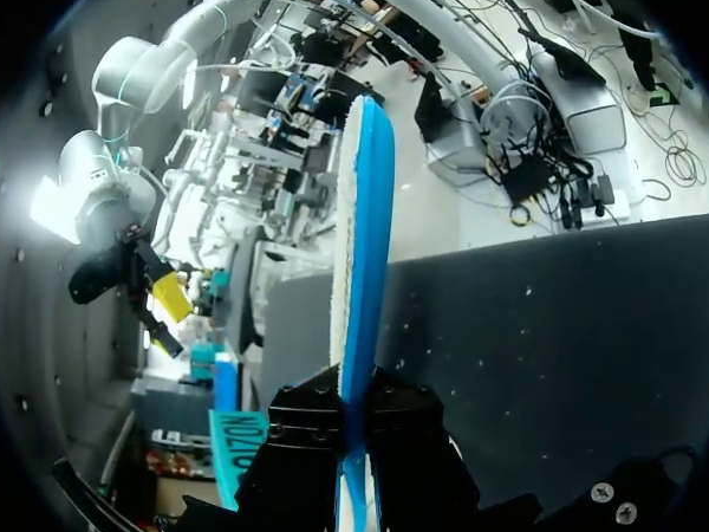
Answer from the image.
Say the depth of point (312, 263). 148.8 cm
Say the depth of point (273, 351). 57.9 cm
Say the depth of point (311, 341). 40.6 cm
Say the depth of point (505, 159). 72.1 cm
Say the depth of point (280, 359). 52.3 cm
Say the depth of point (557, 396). 10.3 cm
